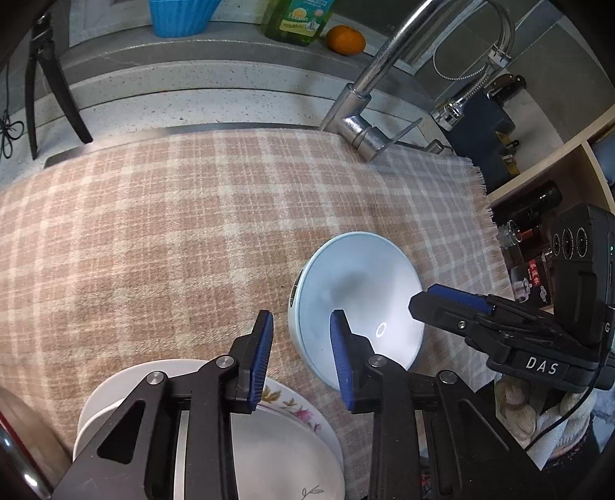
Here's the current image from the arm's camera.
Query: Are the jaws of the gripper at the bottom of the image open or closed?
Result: They are open.
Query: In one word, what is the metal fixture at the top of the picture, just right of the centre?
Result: Faucet
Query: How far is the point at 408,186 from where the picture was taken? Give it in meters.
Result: About 0.311 metres from the camera.
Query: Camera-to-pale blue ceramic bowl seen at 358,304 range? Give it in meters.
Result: About 0.188 metres.
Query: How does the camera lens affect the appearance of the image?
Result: The wide-angle lens visibly curves straight lines and darkens the corners of the image.
